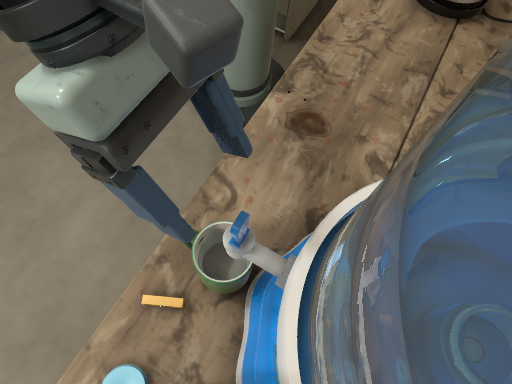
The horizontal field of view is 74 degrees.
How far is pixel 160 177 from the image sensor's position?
1.425 meters

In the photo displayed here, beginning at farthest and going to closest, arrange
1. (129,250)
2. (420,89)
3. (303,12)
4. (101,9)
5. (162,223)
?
1. (303,12)
2. (129,250)
3. (420,89)
4. (162,223)
5. (101,9)

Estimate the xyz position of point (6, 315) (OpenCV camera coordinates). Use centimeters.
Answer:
(-86.0, 42.6, 116.0)

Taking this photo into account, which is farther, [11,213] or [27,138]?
[27,138]

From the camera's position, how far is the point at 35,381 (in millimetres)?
1084

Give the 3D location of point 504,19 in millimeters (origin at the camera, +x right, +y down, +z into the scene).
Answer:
(581, -403, 787)

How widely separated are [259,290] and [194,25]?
389mm

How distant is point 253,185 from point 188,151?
983 mm

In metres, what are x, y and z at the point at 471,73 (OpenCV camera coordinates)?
(0.457, -0.251, 0.713)

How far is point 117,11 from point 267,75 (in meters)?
1.456

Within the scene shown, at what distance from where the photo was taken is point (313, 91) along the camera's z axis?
26.10 inches

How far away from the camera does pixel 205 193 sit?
553mm

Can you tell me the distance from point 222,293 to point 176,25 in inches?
16.91

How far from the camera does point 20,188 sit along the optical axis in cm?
136.2

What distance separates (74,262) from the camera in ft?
4.106

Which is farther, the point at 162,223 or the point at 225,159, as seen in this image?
the point at 225,159

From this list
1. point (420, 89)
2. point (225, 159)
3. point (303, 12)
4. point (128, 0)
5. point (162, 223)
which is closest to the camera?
point (128, 0)

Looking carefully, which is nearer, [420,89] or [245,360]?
[245,360]

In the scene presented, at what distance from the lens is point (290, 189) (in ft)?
1.860

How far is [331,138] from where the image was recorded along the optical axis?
2.026 ft

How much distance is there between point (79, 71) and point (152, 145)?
55.28 inches

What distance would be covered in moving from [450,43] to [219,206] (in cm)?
64.0

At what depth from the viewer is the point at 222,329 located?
1.532 ft
